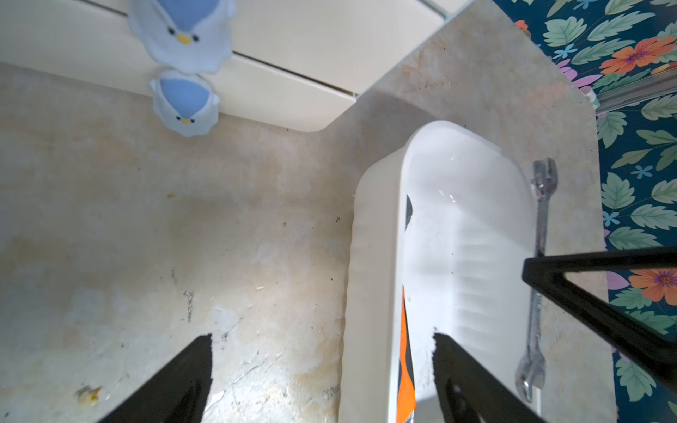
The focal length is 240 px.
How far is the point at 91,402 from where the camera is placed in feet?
0.37

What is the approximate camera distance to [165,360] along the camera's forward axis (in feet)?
0.42

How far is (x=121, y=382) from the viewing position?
11.9 centimetres

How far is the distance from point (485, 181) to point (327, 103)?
158 millimetres

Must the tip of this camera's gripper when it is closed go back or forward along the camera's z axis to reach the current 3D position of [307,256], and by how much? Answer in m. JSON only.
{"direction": "forward", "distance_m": 0.076}

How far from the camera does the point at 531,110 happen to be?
374mm

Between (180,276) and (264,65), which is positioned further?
(180,276)

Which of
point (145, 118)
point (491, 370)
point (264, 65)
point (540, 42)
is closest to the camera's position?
point (264, 65)

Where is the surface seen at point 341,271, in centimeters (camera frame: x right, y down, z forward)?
(0.9, 4.3, 18.4)

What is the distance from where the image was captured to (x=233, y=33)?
9.0 centimetres

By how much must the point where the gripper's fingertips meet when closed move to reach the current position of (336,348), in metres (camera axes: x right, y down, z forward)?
(0.005, 0.045, 0.081)

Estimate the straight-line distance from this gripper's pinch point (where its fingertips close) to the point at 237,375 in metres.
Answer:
0.09

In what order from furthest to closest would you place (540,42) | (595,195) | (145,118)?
1. (595,195)
2. (540,42)
3. (145,118)

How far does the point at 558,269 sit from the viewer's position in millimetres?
126

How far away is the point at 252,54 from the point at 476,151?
167 millimetres

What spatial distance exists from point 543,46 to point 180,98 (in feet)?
2.04

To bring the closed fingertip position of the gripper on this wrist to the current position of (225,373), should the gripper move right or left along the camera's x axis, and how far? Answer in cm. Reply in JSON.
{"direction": "left", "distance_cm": 6.2}

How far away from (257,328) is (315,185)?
99mm

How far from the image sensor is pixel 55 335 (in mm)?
109

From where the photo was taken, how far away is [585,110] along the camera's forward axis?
1.645ft

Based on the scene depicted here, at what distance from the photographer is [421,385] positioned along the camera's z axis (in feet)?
0.67

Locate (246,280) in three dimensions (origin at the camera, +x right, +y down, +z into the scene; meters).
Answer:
(-0.052, 0.040, 0.151)

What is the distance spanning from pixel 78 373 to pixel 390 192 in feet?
0.58

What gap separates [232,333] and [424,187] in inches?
7.60

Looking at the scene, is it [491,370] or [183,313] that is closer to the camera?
[183,313]

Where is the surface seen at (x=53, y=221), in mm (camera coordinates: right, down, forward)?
(-131, 4, 112)

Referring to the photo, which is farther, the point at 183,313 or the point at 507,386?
the point at 507,386
